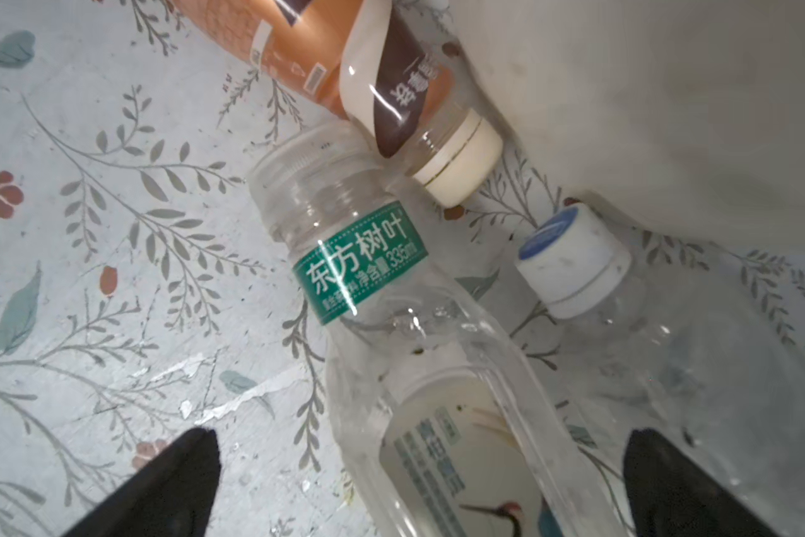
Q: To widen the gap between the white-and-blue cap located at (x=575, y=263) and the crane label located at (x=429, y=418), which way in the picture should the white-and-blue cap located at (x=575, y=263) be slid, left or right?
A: right
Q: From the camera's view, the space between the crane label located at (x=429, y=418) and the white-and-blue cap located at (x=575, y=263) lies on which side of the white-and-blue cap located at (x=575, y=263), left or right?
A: left
